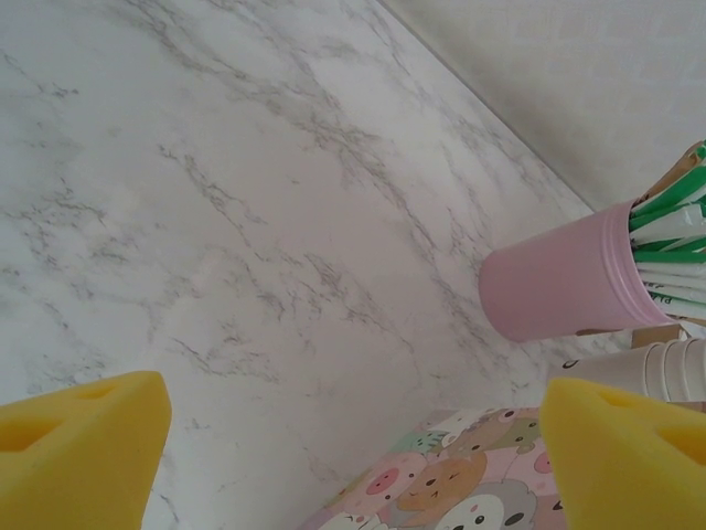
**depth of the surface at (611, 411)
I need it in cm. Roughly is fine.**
It's roughly 7 cm from the lens.

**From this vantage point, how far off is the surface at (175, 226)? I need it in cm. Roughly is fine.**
I'd estimate 31 cm.

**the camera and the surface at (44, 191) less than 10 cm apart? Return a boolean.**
false

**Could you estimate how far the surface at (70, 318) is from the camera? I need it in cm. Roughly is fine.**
It's 27 cm away.

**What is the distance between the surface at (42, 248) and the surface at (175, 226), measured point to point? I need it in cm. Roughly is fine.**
Approximately 8 cm.

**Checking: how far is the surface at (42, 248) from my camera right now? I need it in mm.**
The camera is 268 mm from the surface at (42, 248).

